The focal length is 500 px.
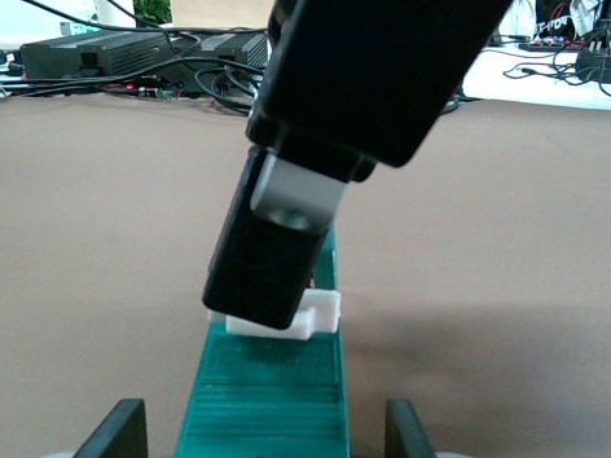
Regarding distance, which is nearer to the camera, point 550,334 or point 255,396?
point 255,396

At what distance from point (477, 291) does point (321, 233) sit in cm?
13.4

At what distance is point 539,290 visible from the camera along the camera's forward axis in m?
0.237

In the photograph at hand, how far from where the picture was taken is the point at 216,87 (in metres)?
0.606

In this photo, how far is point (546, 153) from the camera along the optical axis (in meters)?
0.429

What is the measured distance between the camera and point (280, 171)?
0.401 feet

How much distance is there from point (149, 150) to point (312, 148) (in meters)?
0.344

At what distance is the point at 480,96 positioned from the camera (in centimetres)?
65.1

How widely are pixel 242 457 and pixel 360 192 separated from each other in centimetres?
24.9

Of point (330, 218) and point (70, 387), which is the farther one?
point (70, 387)

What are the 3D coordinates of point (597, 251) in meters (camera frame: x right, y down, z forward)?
(0.160, 0.012, 0.272)

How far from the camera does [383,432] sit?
0.161m

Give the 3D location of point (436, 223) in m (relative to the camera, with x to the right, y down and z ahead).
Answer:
(0.080, -0.003, 0.303)

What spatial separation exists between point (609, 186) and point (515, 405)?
0.256 meters

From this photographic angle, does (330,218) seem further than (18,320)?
No

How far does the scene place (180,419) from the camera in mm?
165

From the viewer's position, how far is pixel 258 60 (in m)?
0.708

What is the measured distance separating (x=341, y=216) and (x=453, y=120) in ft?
0.900

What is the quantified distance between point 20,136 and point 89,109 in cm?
11.1

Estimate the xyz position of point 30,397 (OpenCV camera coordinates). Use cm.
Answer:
(-9.7, 6.0, 17.4)

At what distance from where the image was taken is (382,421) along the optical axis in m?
0.165

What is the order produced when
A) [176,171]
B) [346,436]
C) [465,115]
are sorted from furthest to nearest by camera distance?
[465,115], [176,171], [346,436]

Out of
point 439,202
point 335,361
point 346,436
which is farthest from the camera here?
point 439,202
